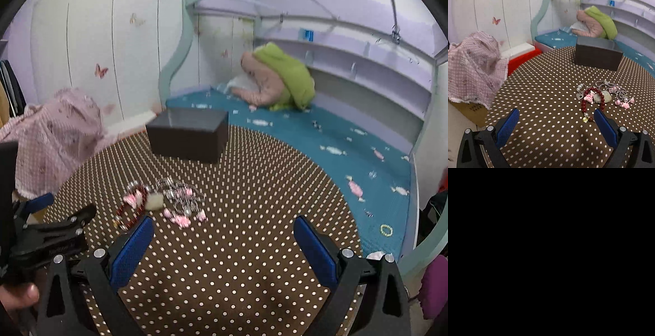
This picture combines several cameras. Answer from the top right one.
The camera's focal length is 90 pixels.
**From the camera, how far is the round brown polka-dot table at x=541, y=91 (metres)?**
Relative to the camera, the round brown polka-dot table at x=541, y=91 sits at a depth of 0.208 m.

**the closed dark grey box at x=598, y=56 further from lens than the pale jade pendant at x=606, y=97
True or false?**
true

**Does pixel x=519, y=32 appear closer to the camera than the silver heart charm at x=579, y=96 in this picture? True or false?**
false

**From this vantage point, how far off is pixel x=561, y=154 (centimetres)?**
From the lens, pixel x=561, y=154 is about 11.2 cm away.

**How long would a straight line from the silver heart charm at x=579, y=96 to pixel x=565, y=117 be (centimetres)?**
The silver heart charm at x=579, y=96 and pixel x=565, y=117 are 5.8 cm apart.

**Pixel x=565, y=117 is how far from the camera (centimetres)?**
Pixel x=565, y=117 sits 15.9 cm from the camera.

